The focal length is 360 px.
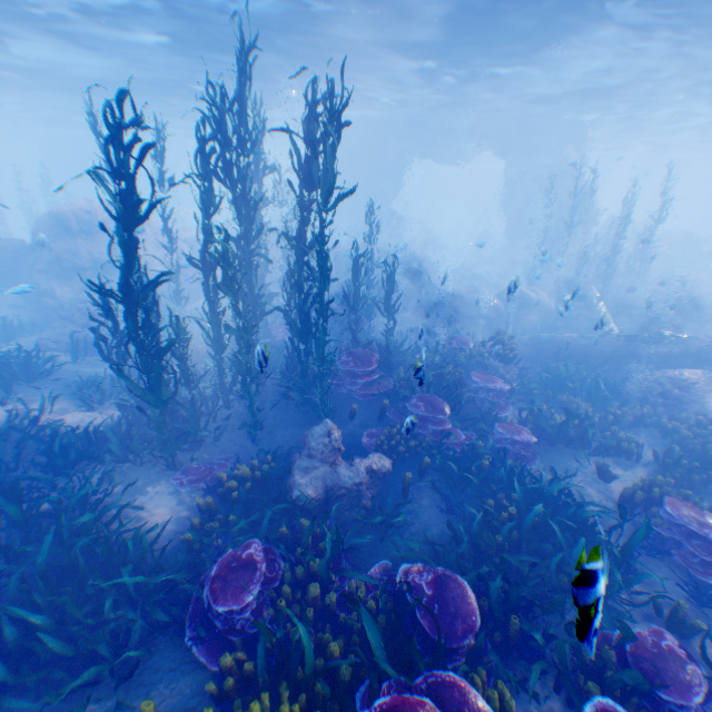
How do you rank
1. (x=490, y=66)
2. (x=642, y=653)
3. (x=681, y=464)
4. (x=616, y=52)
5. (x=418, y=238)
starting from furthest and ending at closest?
(x=418, y=238)
(x=490, y=66)
(x=616, y=52)
(x=681, y=464)
(x=642, y=653)

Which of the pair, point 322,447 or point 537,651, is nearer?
point 537,651

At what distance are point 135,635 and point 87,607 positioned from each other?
0.85 meters

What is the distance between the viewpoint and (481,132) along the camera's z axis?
29.3 m

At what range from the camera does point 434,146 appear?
105 ft

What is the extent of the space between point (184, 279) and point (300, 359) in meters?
15.3

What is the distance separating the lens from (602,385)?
11625 millimetres

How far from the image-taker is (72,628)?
5.12 meters

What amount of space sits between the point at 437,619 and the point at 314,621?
196cm

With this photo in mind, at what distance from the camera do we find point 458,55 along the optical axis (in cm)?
1750

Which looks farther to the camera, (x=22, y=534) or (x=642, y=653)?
(x=22, y=534)

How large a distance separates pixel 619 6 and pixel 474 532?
60.9 ft

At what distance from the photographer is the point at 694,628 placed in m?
5.35

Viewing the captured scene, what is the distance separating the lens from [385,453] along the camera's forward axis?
27.7 ft

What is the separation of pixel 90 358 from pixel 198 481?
968 centimetres

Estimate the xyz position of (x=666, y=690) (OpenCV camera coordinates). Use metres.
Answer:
(3.65, 3.92, 4.18)

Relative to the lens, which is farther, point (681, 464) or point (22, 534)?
point (681, 464)

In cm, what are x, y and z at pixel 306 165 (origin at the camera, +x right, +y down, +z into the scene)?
(-101, -390, 728)

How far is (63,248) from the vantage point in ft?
58.8

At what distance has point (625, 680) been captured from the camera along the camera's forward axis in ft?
13.5

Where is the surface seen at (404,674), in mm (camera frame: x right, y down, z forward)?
(524, 3450, 3854)

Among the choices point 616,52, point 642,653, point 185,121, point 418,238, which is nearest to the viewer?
point 642,653

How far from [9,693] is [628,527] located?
10422 millimetres
